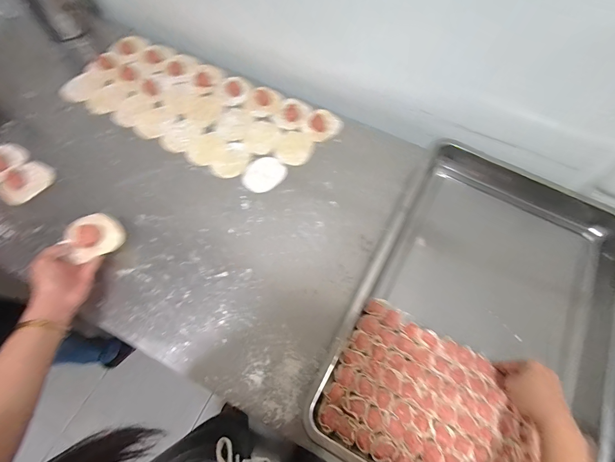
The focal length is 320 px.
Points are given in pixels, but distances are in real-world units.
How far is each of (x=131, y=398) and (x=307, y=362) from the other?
1.015 m

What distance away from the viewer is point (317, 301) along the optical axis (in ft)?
1.772

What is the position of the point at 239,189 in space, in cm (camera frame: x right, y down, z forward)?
(-13.3, -8.1, 62.7)

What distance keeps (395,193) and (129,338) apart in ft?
1.770

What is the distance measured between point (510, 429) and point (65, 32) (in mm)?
1204

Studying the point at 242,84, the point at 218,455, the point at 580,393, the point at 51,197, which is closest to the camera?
the point at 218,455

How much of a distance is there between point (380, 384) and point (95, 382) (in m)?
1.153

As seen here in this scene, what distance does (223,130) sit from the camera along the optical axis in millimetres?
693

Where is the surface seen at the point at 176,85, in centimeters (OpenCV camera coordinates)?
(-30.2, -33.6, 73.3)

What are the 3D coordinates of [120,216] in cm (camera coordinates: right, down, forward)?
(-34.7, -2.6, 58.9)

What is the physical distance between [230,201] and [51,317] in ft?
1.057

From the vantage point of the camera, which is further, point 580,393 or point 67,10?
point 67,10

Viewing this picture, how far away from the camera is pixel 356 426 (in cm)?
45.3

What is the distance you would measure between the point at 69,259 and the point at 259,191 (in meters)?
0.331

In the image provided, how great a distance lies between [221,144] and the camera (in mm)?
676

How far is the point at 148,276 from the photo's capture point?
0.556 meters

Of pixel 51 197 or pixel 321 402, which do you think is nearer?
pixel 321 402

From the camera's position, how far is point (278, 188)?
0.626m

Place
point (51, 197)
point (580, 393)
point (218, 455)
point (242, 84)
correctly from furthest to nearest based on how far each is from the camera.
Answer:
point (242, 84)
point (51, 197)
point (580, 393)
point (218, 455)

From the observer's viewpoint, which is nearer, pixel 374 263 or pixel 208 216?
pixel 374 263

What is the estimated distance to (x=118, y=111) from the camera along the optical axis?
27.55 inches

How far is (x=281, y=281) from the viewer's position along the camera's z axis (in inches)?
21.96

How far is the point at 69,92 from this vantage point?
27.97 inches
